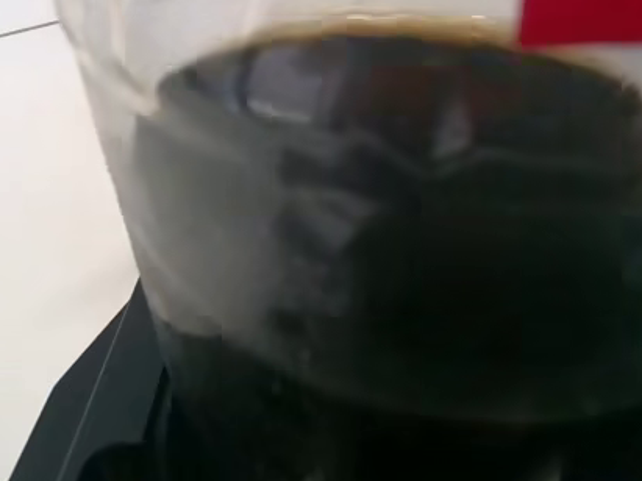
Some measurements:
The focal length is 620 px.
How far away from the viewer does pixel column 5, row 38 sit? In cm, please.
24.3 centimetres or so.
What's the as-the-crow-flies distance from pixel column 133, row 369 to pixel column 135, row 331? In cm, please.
About 0.6 centimetres.
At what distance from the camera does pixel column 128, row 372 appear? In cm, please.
7.0 centimetres, roughly.
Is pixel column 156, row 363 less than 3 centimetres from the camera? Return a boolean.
false
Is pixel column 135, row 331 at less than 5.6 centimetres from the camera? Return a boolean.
false
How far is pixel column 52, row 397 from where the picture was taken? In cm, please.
Depth: 7.5 centimetres.
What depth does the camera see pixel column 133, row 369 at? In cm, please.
Somewhere near 7.1 centimetres.
